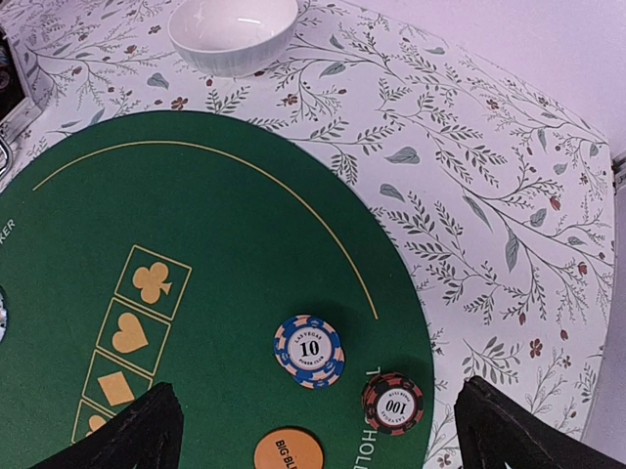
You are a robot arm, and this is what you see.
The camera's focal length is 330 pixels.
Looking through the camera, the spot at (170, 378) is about 210 mm away.
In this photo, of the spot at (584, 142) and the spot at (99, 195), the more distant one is the spot at (584, 142).
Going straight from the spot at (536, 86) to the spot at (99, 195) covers 503 mm.
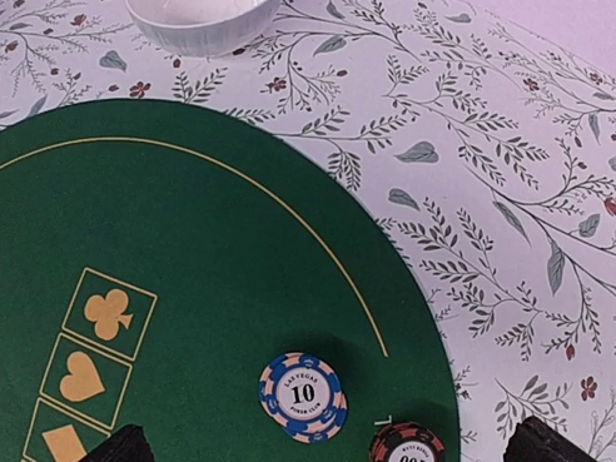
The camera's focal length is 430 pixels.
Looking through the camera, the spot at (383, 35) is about 331 mm away.
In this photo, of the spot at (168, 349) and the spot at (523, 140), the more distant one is the spot at (523, 140).
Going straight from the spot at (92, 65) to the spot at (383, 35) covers 247 mm.
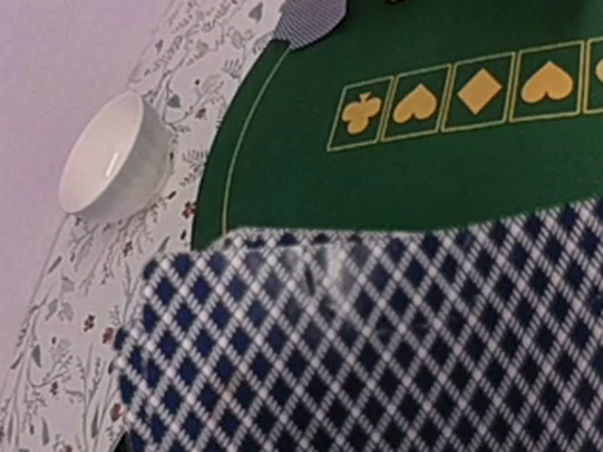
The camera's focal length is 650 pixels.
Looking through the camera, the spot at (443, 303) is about 65 mm away.
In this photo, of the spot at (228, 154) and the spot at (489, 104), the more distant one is the spot at (228, 154).
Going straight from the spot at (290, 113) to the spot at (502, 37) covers 173 mm.
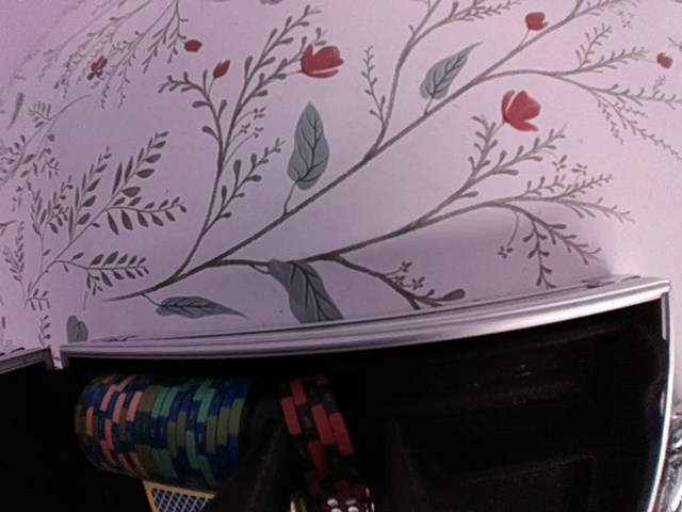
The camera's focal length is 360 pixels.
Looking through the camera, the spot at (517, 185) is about 109 mm away.
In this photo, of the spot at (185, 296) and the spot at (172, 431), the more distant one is the spot at (185, 296).
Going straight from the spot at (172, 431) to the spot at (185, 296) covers 59 mm.
